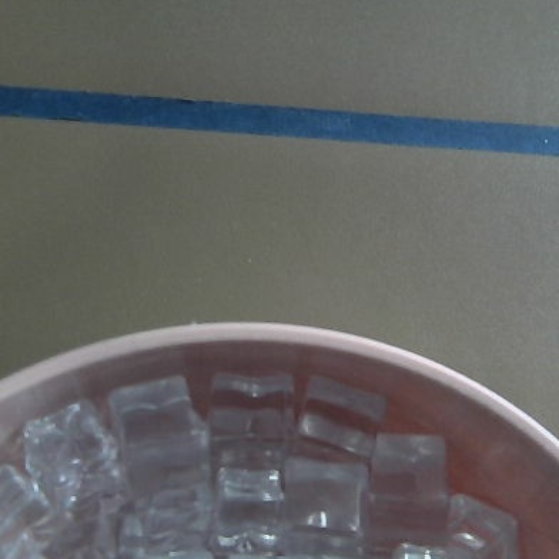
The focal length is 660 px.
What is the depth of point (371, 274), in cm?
23.1
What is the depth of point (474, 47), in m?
0.23
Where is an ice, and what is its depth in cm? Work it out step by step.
Position in the image: (163, 437)
Edge pixels: (150, 382), (175, 486)
Apparent size = √((175 - 150)² + (486 - 382)²) = 107 px
Physical size ≈ 2.9 cm
Depth = focal length · physical size / apparent size = 660 · 2.9 / 107 = 17.9 cm
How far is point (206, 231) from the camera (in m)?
0.23
